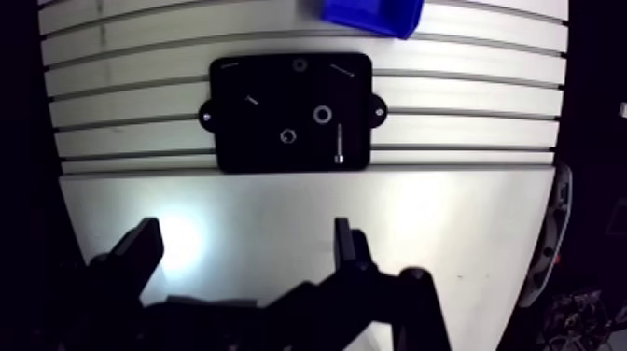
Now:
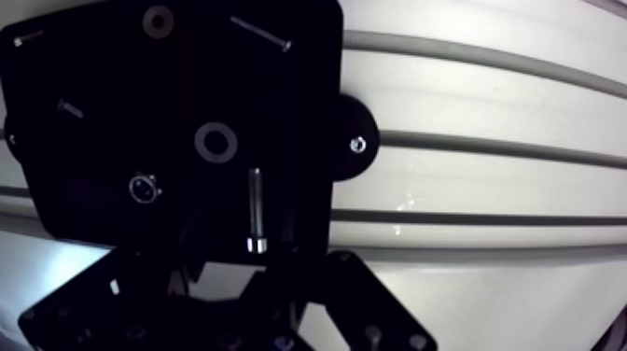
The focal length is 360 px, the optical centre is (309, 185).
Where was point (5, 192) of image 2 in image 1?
[179, 153]
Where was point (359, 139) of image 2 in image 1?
[379, 109]
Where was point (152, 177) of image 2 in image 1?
[293, 130]
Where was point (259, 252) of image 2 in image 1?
[340, 162]
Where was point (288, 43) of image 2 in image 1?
[352, 74]
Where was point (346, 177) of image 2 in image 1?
[376, 126]
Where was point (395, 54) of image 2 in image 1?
[390, 77]
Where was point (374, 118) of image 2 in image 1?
[385, 102]
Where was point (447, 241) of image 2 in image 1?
[423, 159]
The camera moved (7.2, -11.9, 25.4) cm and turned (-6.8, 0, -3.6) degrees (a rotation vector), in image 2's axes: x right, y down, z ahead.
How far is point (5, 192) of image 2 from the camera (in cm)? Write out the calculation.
Same point in image 1: (179, 153)
Lens distortion: too large to triangulate
Depth ≈ 21.4 cm
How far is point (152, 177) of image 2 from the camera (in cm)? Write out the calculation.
Same point in image 1: (293, 130)
Lens distortion: too large to triangulate
Depth ≈ 18.7 cm
